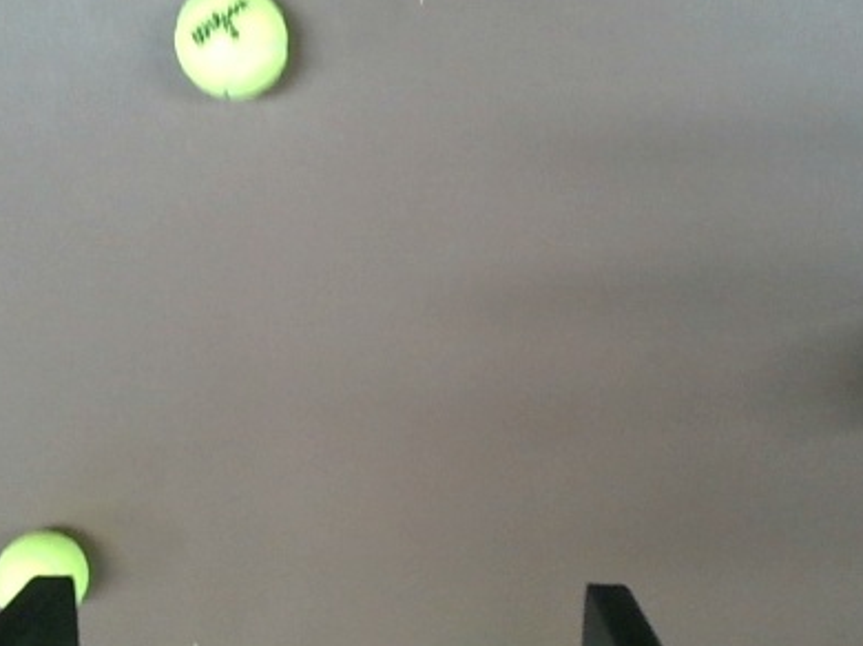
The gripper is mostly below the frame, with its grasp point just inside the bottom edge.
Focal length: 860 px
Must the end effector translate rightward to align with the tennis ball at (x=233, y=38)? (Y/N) N
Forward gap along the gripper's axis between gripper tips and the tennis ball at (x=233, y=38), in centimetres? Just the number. 35.8
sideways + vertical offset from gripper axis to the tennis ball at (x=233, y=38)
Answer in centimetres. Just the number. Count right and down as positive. (-8.0, -19.0)
